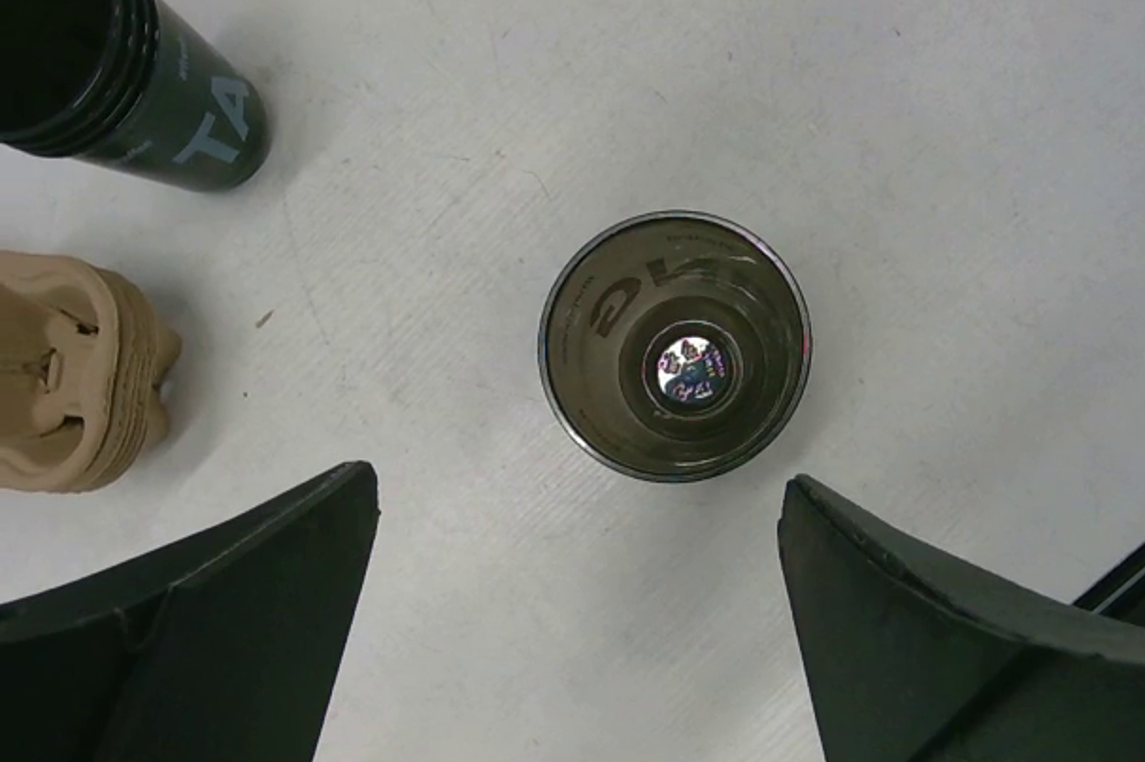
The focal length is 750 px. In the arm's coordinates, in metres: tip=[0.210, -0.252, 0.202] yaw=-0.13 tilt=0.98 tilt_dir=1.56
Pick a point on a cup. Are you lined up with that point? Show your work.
Cup: pixel (676, 340)
Where the gripper would land if lowered vertically: (640, 477)
Error right in the picture ≈ 0.003 m
Error up in the picture ≈ 0.059 m
Picture right, in the arm's axes = (cos(yaw), sin(yaw)) = (cos(-0.13), sin(-0.13)) = (0.992, -0.130)
Picture up, in the arm's axes = (-sin(yaw), cos(yaw)) = (0.130, 0.992)
Move = error right × picture right + error up × picture up = 0.003 × (0.992, -0.130) + 0.059 × (0.130, 0.992) = (0.011, 0.058) m
Target = tip + move = (0.210, -0.252) + (0.011, 0.058) = (0.221, -0.194) m
Distance to move = √(0.011² + 0.058²) = 0.059 m
Lined up (within 0.02 m)? 0.059 ≥ 0.02, so no
